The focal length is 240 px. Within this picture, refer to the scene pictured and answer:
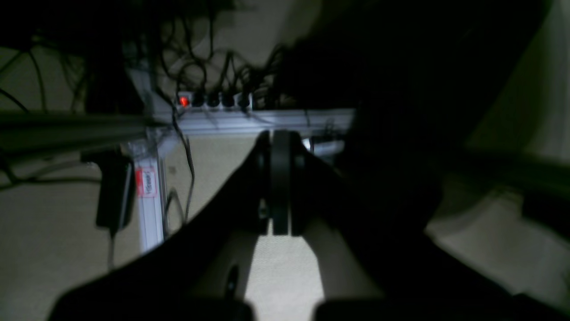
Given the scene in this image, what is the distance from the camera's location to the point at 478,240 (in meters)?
0.368

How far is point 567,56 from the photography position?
31.3 centimetres
